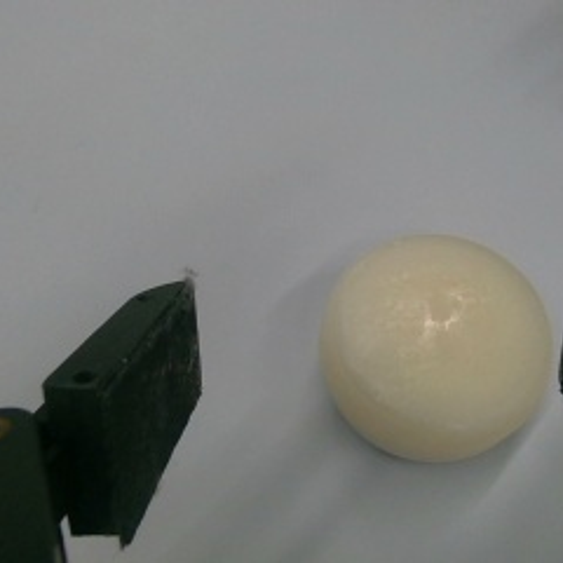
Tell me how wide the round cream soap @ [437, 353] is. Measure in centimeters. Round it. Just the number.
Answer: 7
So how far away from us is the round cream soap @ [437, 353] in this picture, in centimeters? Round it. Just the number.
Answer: 14
